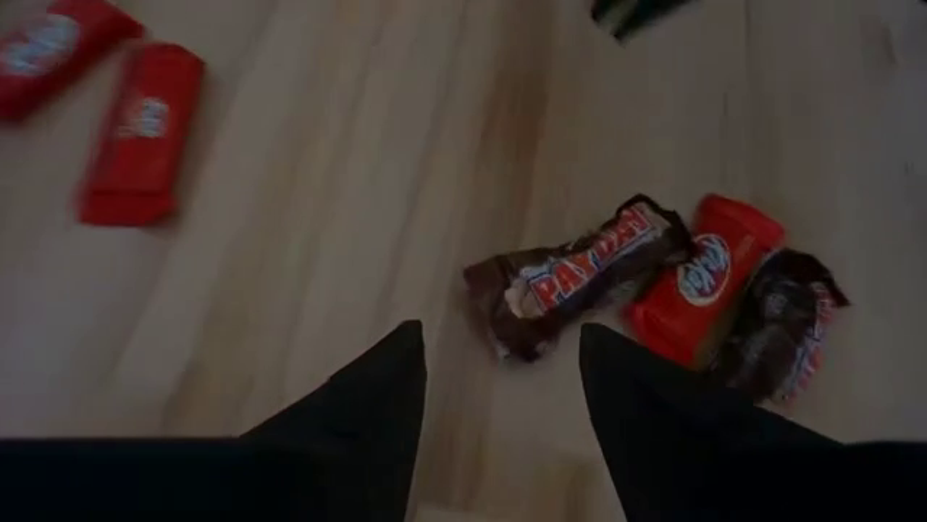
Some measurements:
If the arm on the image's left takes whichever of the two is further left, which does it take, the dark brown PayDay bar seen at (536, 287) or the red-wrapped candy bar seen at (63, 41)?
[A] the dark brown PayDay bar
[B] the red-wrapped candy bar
[B]
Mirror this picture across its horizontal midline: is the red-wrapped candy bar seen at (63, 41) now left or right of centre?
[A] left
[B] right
[A]
